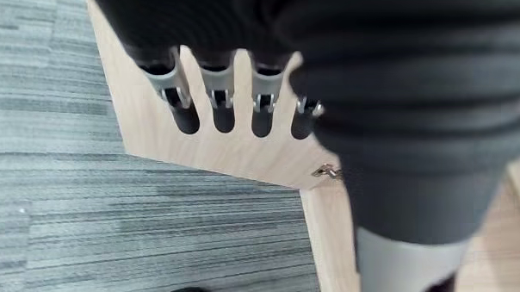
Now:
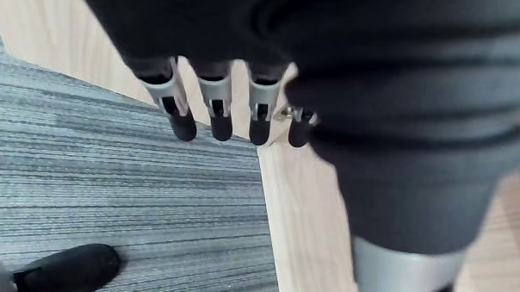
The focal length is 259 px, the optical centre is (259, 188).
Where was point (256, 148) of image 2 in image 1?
[297, 190]
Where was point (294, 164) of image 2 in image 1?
[331, 205]
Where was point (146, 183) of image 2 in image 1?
[218, 229]
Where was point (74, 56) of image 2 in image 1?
[172, 153]
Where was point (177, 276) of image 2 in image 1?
out of view
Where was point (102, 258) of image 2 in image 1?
[196, 290]
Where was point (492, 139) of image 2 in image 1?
on the gripper
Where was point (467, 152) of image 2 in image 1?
on the gripper
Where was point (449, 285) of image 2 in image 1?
on the gripper
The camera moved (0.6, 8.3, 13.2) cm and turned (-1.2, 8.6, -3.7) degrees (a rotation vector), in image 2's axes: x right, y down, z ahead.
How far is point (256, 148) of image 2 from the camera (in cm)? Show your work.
Same point in image 1: (297, 190)
Lens distortion: small
Corrected for the turn = (297, 190) rotated by (1.2, -8.6, 3.7) degrees = (258, 186)
Disparity in y = 186 − 148 = 38 px
Pixels from centre = 186 − 188 = -2 px
Depth = (focal length × move down − pixels from centre × move ahead) / disparity = (259 × 8.3 − (-2) × 13.2) / 38 = (2149.7 − (-26.4)) / 38 = 2176.1 / 38 = 57.3 cm
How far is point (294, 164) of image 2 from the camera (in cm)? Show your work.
Same point in image 1: (331, 205)
Lens distortion: small
Corrected for the turn = (331, 205) rotated by (1.2, -8.6, 3.7) degrees = (289, 202)
Disparity in y = 202 − 164 = 38 px
Pixels from centre = 202 − 188 = 14 px
Depth = (focal length × move down − pixels from centre × move ahead) / disparity = (259 × 8.3 − 14 × 13.2) / 38 = (2149.7 − 184.8) / 38 = 1964.9 / 38 = 51.7 cm
